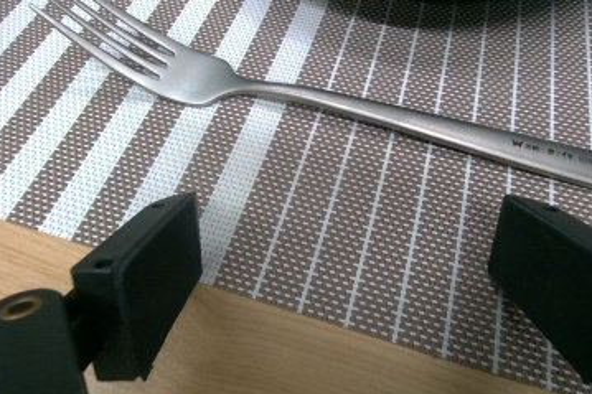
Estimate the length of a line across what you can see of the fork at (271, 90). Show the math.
True size: about 19.5 cm
Opposite edges: (52, 24), (582, 185)
Apparent size = sqrt((582 - 52)^2 + (185 - 24)^2) = 554 px
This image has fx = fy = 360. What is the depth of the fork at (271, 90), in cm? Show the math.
Depth = focal length * true size / apparent size = 360 * 19.5 / 554 = 12.7 cm
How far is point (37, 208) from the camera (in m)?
0.11
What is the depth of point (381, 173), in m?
0.11
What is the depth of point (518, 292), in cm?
8.0
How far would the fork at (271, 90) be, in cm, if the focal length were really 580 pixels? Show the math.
Depth = focal length * true size / apparent size = 580 * 19.5 / 554 = 20.4 cm
